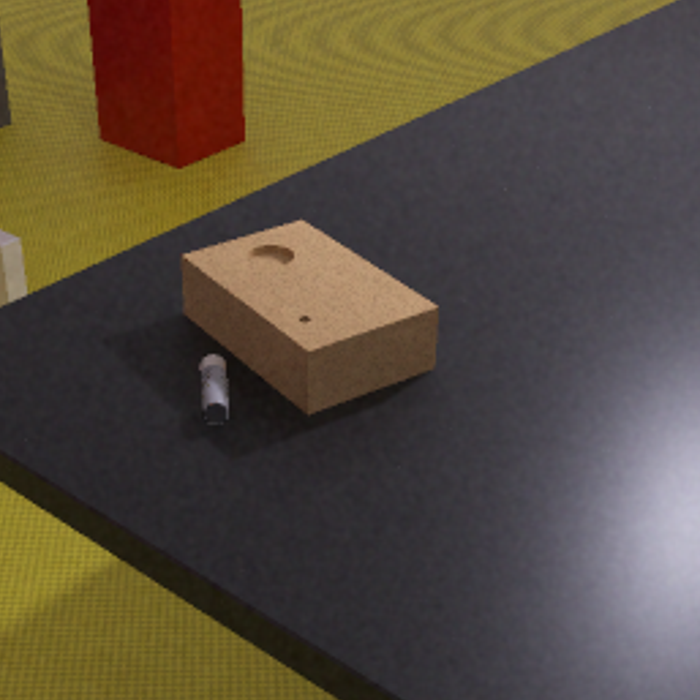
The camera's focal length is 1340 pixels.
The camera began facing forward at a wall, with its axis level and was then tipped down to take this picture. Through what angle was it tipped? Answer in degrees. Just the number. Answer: 30
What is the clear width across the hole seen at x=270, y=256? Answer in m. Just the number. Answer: 0.04
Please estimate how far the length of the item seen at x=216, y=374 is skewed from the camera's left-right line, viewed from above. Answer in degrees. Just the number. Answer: 84
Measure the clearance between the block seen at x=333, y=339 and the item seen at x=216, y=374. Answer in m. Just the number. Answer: 0.02
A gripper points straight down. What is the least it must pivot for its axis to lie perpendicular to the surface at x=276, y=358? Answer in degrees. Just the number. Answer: 90
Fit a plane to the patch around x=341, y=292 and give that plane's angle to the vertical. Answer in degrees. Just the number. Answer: 90
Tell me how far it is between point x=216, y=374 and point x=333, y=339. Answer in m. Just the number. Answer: 0.09
